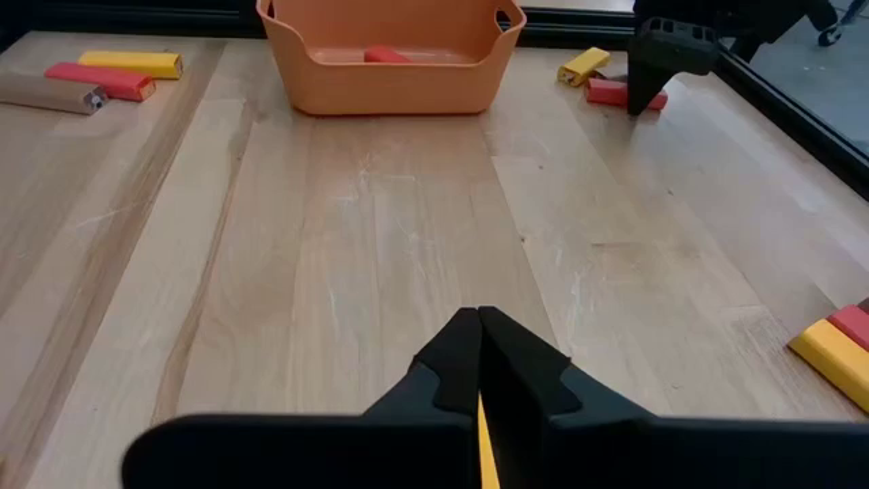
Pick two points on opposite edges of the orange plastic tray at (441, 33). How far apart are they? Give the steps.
True size ≈ 17.8 cm
Edge pixels: (274, 57), (508, 57)
Size in the image = 508 - 274 = 234 px
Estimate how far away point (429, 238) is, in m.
0.280
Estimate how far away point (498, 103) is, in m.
0.404
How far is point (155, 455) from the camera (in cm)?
3.6
